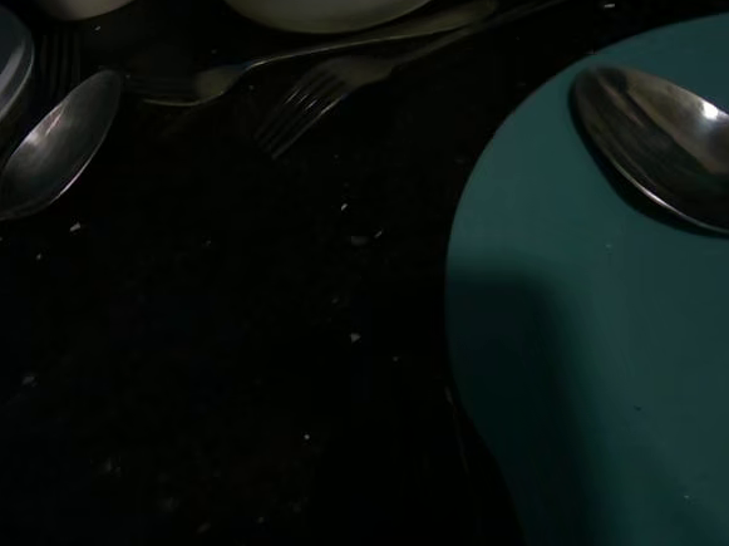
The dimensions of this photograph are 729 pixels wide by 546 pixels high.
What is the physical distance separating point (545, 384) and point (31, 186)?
0.179 meters

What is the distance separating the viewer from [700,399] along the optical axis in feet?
0.376

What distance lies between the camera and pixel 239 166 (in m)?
0.176

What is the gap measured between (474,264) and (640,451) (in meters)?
0.051

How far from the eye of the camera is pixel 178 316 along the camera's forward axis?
0.471 ft

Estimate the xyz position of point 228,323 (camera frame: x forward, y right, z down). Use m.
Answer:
(0.140, -0.037, 0.014)

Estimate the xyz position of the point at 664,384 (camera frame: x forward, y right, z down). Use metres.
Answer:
(0.117, 0.069, 0.026)

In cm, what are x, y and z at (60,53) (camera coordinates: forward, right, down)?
(24.0, -14.5, -10.5)

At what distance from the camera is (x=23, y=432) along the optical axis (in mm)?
129

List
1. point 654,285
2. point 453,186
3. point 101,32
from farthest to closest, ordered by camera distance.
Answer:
point 101,32, point 453,186, point 654,285

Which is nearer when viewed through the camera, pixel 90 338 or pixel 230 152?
pixel 90 338

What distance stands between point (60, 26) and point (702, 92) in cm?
29.2

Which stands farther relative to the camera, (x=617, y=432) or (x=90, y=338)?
(x=90, y=338)

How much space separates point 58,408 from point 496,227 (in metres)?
0.121

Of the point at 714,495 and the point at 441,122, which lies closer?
the point at 714,495

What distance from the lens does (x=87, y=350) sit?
0.461ft

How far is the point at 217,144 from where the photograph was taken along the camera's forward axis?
0.606ft

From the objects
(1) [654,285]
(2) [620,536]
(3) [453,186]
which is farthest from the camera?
(3) [453,186]

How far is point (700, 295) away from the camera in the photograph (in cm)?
13.0

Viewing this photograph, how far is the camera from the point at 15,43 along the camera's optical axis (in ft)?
0.743

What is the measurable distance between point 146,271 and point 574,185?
12.4 centimetres

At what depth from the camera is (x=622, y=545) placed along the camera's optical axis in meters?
0.092
